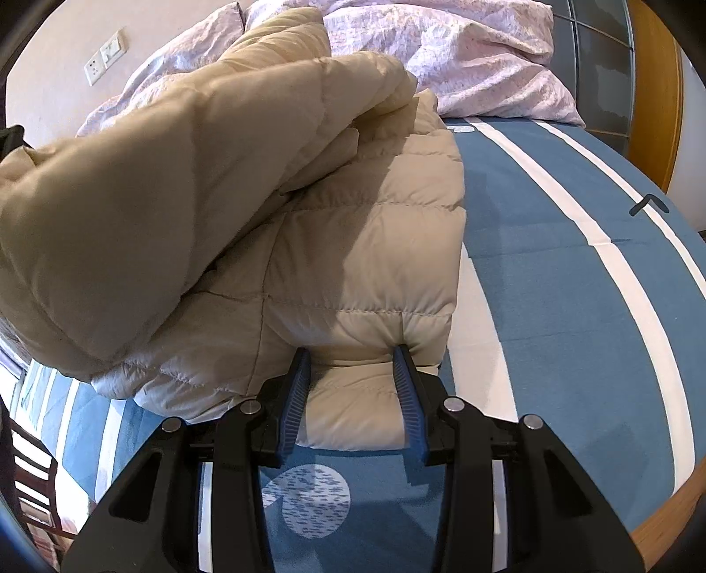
- Between the striped bed sheet at (552, 264) and the surface at (427, 116), what's the distance? Spell it out.
- Twelve centimetres
- Give me the depth of the striped bed sheet at (552, 264). Spell it out.
- Fifteen centimetres
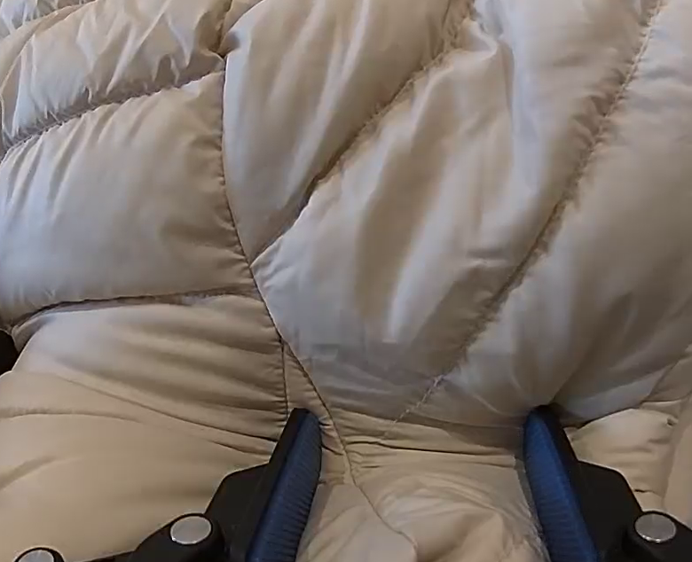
- Between the surface at (219, 136) and the surface at (352, 86), what's the distance? Spell it out.
- Three centimetres
- Give me the depth of the surface at (352, 86). Spell it out.
- Ten centimetres
